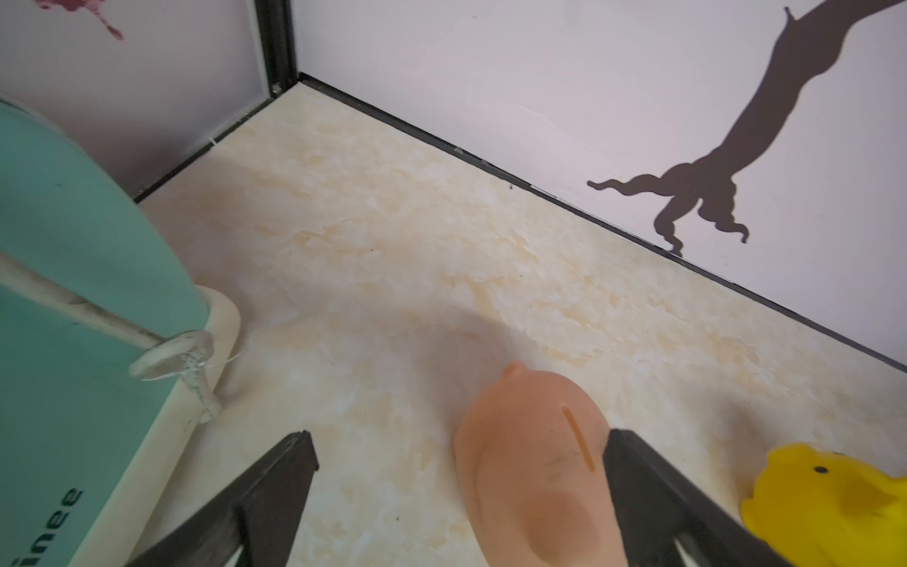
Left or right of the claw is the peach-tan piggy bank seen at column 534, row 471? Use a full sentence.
In this image, the peach-tan piggy bank seen at column 534, row 471 sits on the gripper's right.

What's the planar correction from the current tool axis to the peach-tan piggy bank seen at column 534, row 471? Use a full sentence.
To line the gripper up with the peach-tan piggy bank seen at column 534, row 471 in its own frame, it should move 4.0 cm right and 7.2 cm down.

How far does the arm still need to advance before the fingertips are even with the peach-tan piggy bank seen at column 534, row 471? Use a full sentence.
The peach-tan piggy bank seen at column 534, row 471 lies ahead of the gripper tips, along the gripper axis, by 4.0 cm.

